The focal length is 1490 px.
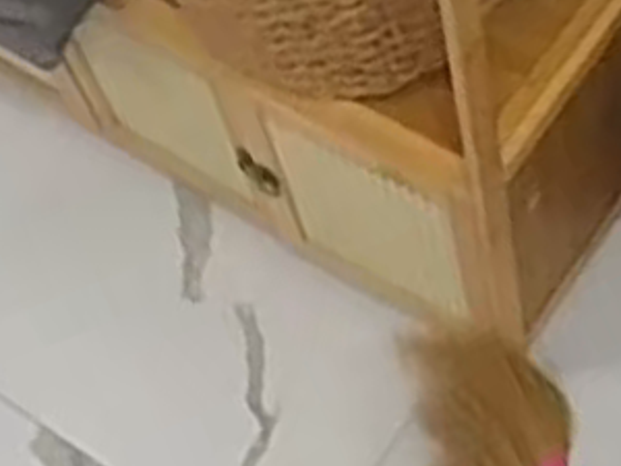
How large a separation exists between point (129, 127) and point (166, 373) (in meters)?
0.242

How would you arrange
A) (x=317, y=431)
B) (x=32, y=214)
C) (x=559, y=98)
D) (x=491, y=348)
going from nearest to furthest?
(x=491, y=348) < (x=559, y=98) < (x=317, y=431) < (x=32, y=214)

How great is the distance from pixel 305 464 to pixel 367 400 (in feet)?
0.261

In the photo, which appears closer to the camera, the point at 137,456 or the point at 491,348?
the point at 491,348

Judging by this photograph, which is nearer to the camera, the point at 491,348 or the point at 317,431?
the point at 491,348

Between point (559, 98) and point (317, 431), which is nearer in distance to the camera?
point (559, 98)

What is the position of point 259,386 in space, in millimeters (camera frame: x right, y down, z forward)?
(-47, 143, 1412)

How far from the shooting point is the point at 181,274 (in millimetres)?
1475

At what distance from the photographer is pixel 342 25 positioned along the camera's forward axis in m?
1.050

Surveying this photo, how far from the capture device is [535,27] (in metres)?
1.149

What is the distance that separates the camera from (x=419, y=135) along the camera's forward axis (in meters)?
1.104

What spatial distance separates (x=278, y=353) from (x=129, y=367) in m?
0.143

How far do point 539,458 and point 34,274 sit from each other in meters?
0.780

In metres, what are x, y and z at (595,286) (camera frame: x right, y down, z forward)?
(0.279, 0.053, 1.449)

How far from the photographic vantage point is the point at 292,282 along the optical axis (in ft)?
4.740

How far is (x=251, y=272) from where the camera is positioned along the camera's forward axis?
146.1 cm

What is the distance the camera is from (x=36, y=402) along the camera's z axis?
4.708 ft

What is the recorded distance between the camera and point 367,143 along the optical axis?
112.2 cm

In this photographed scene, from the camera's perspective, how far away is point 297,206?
52.41 inches

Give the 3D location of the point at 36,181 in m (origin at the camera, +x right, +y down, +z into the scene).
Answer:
(-0.279, -0.053, 1.547)

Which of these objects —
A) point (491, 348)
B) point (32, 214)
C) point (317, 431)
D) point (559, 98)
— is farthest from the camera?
point (32, 214)

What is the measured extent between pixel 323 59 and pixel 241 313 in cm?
42.5

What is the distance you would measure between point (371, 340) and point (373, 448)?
0.342 ft
